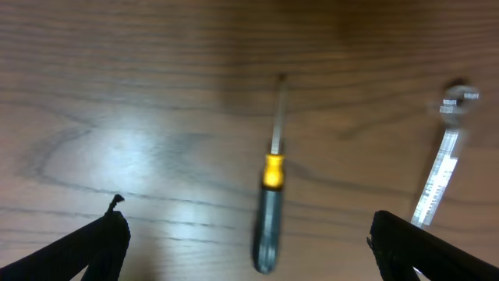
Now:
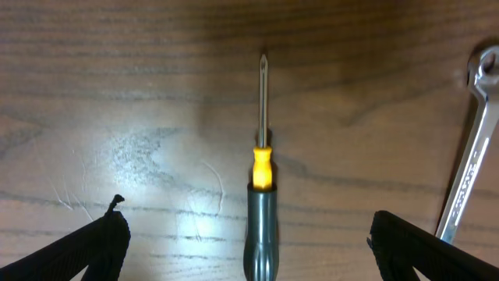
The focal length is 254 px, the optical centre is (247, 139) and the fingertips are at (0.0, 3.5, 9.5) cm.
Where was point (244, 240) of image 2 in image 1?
[252, 229]
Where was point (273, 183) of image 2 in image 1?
[282, 183]
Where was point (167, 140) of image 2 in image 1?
[195, 143]
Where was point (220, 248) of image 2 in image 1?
[230, 235]
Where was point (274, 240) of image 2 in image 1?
[278, 231]
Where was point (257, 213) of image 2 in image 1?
[266, 208]
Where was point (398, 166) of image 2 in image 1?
[380, 174]
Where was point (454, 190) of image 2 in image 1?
[421, 195]
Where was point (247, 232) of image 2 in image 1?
[255, 223]
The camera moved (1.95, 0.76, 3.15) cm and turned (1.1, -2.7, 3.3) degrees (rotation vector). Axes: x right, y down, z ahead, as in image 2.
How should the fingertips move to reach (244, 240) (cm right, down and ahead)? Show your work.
Same point in image 1: (252, 229)
Lens distortion: small
Corrected for the turn = (252, 229) rotated by (-1.1, 2.7, -3.3) degrees = (269, 234)
Parallax in x = 269 - 244 = 25 px
Pixels from centre = 269 - 247 = 22 px
Depth = (focal length * move right - pixels from centre * move ahead) / parallax = (254 * 1.95 - 22 * 3.15) / 25 = (495.3 - 69.3) / 25 = 426 / 25 = 17.0 cm
Right of the camera = (x - centre x) * depth / focal length = (244 - 247) * 17.0 / 254 = -0.2 cm
Down from the camera = (y - centre y) * depth / focal length = (240 - 139) * 17.0 / 254 = 6.8 cm
Offset = (right, down, depth) - fingertips = (-0.2, 6.8, 17.0) - (0.0, 3.5, 9.5) = (-0.2, 3.3, 7.5) cm
Would closing now pinch that exact spot? no
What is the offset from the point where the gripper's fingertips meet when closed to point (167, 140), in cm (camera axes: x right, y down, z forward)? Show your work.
Same point in image 1: (195, 143)
Lens distortion: small
Corrected for the turn = (195, 143) rotated by (-1.1, 2.7, -3.3) degrees = (208, 150)
Parallax in x = 208 - 167 = 41 px
Pixels from centre = 208 - 247 = -39 px
Depth = (focal length * move right - pixels from centre * move ahead) / parallax = (254 * 1.95 - (-39) * 3.15) / 41 = (495.3 - (-122.85)) / 41 = 618.15 / 41 = 15.1 cm
Right of the camera = (x - centre x) * depth / focal length = (167 - 247) * 15.1 / 254 = -4.8 cm
Down from the camera = (y - centre y) * depth / focal length = (140 - 139) * 15.1 / 254 = 0.1 cm
Offset = (right, down, depth) - fingertips = (-4.8, 0.1, 15.1) - (0.0, 3.5, 9.5) = (-4.8, -3.4, 5.6) cm
Would closing now pinch that exact spot? no
